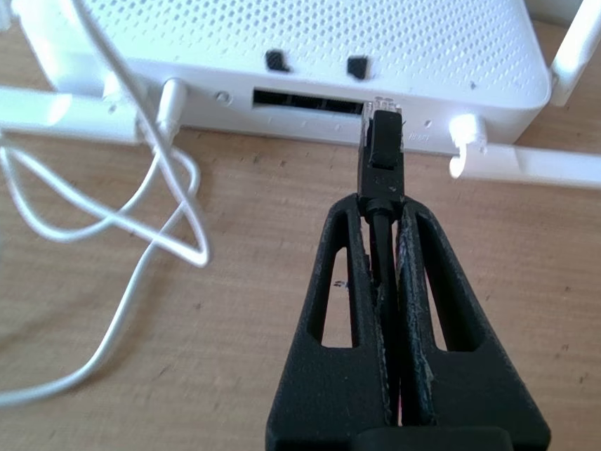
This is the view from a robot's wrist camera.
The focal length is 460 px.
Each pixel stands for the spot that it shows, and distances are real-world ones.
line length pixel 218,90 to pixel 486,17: 0.12 meters
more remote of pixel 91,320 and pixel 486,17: pixel 486,17
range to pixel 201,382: 0.14 meters
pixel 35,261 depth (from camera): 0.15 meters
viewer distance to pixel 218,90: 0.17 meters
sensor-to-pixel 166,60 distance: 0.16 meters
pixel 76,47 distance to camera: 0.16 meters
